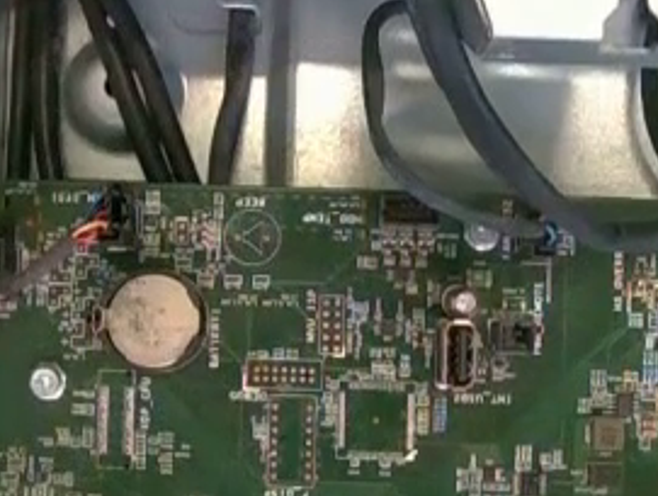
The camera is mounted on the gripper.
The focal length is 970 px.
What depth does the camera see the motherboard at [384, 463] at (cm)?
20.9

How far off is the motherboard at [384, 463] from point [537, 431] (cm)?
3.4

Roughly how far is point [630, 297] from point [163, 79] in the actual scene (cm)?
11.7

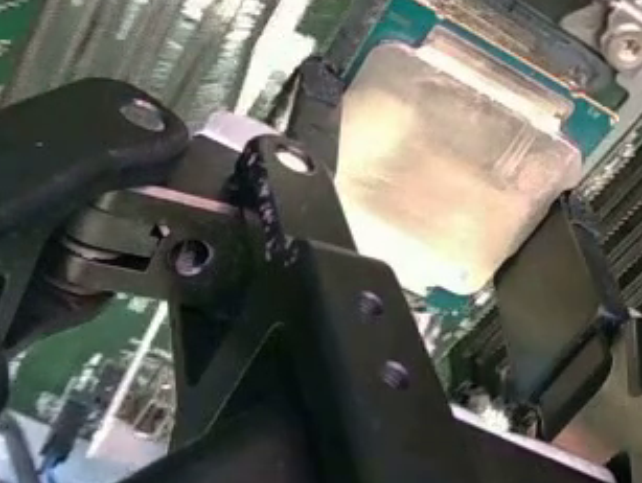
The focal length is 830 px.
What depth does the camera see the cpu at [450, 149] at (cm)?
14.0

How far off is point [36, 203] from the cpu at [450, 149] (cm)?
7.6

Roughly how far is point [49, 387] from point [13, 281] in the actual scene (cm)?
15.5

